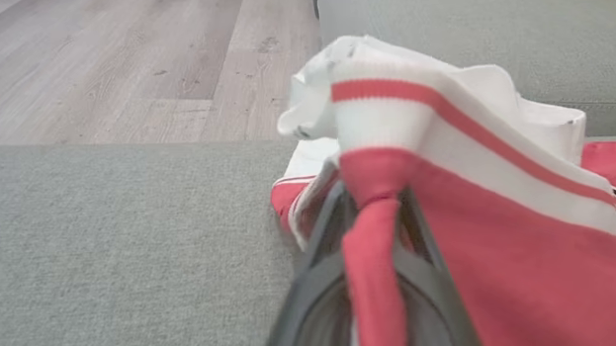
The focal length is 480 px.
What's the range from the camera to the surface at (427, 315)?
7.1 cm.

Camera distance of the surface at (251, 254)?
23.6 cm.

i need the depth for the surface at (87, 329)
20.2 cm.

